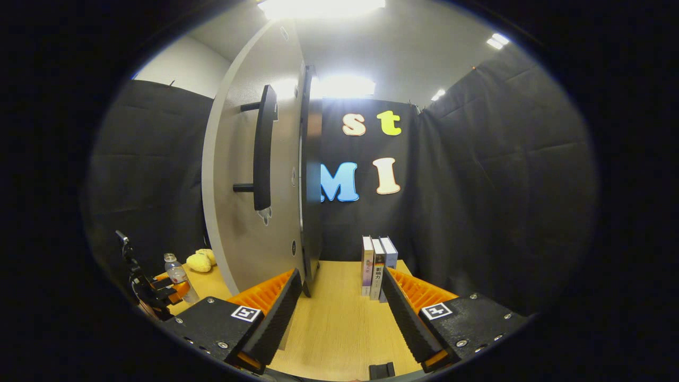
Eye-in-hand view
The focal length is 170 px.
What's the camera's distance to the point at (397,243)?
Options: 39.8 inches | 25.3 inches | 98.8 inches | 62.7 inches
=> 39.8 inches
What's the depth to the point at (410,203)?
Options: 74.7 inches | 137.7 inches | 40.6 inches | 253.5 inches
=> 40.6 inches
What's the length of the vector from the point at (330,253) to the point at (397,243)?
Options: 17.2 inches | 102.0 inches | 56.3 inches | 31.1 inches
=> 17.2 inches
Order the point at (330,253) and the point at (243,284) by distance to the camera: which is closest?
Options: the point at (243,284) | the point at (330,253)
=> the point at (243,284)
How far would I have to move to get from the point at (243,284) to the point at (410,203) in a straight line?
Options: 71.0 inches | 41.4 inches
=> 41.4 inches
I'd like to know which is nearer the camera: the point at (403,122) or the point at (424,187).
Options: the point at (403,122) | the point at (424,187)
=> the point at (424,187)
